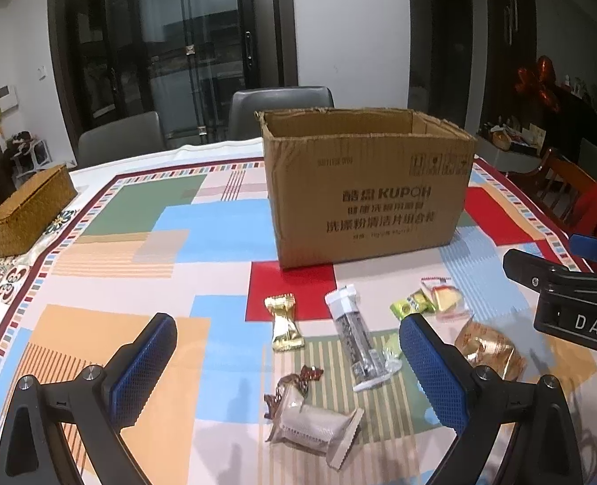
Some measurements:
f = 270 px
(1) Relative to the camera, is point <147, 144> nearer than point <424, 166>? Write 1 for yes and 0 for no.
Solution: 0
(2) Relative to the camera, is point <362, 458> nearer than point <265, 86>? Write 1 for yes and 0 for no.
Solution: 1
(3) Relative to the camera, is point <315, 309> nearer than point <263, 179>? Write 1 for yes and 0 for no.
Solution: 1
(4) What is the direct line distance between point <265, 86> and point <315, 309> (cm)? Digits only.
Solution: 141.5
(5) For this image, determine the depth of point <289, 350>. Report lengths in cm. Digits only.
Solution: 23.7
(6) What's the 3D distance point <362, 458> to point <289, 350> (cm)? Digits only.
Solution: 11.9
